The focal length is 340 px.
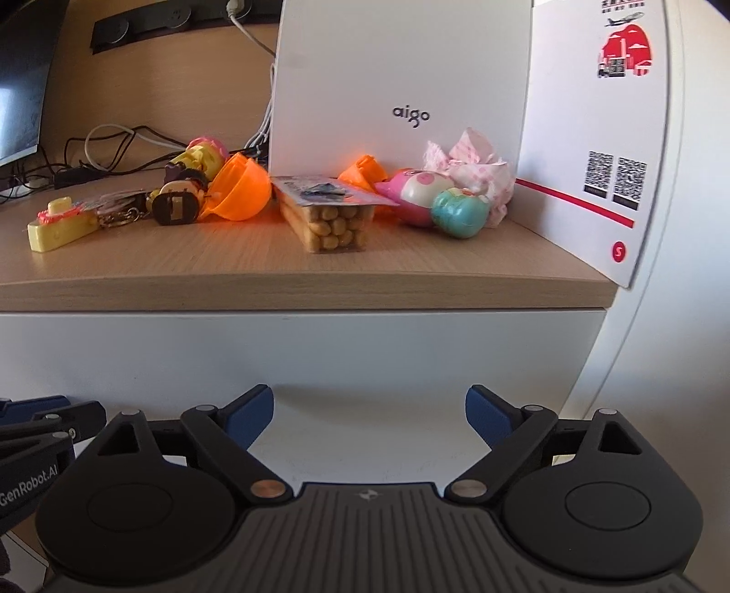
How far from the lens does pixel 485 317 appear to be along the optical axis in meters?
0.156

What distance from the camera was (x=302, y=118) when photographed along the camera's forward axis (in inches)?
8.61

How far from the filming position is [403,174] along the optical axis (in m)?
0.197

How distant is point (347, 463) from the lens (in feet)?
0.613

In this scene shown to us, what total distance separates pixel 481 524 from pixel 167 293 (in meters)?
0.137

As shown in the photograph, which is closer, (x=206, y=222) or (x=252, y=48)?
(x=206, y=222)

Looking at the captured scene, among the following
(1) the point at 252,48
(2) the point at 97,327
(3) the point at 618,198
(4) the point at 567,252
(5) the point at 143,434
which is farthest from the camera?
(1) the point at 252,48

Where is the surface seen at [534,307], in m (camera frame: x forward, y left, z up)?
(0.161, -0.084, 0.002)

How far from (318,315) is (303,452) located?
0.088 metres

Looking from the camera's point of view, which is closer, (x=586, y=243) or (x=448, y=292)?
(x=448, y=292)

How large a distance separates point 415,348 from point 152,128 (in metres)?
0.701

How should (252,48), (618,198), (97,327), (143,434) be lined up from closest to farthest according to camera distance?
(143,434)
(97,327)
(618,198)
(252,48)

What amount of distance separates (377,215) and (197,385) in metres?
0.154

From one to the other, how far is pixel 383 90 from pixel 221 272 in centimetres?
18.9

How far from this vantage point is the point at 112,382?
0.137m

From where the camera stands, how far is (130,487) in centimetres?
4.7

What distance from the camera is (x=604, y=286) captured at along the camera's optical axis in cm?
16.6

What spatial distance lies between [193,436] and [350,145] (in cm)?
22.7

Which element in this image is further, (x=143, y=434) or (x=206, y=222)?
(x=206, y=222)

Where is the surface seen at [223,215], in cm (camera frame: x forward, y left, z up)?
(18.2, 8.8, 5.6)

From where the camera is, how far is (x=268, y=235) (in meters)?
0.168

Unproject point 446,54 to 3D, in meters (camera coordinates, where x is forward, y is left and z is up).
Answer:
(0.208, -0.059, 0.202)

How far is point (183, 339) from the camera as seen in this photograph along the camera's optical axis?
133 mm
